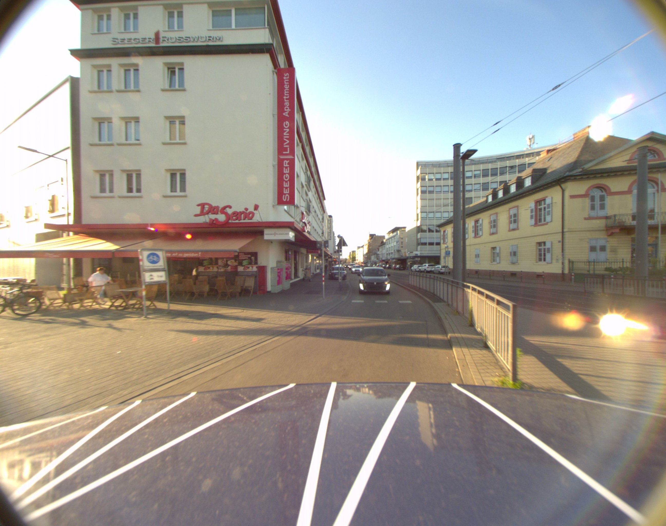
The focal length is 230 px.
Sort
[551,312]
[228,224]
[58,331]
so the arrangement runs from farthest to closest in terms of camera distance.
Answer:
[228,224] > [551,312] > [58,331]

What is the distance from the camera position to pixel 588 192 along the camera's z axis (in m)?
19.4

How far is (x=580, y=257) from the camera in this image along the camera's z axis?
19.6m

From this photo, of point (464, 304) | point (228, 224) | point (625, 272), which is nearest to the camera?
point (464, 304)

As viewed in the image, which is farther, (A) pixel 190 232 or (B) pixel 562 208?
(B) pixel 562 208

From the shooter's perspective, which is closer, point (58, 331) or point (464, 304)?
point (464, 304)

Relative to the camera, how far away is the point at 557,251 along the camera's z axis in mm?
20908

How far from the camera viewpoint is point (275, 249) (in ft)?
44.3

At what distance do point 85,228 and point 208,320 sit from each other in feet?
30.2

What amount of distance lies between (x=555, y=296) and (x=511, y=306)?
202 inches

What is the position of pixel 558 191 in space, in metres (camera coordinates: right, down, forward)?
(19.82, -6.55, 20.62)

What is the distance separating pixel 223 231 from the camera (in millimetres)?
11288

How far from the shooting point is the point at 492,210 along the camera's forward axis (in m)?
29.8

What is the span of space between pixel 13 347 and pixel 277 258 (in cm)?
975

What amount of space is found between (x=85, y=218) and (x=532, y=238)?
115 feet

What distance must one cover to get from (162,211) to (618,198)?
107ft

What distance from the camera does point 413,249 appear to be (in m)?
62.4

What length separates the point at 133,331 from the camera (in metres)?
6.26

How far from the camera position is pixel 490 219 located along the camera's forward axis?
1188 inches

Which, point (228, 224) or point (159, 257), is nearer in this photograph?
point (159, 257)

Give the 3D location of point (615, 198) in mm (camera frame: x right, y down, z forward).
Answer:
(22647, -5399, 18858)

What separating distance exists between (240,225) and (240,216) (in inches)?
16.2

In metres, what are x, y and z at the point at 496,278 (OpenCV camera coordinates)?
(17.64, 1.40, 25.43)
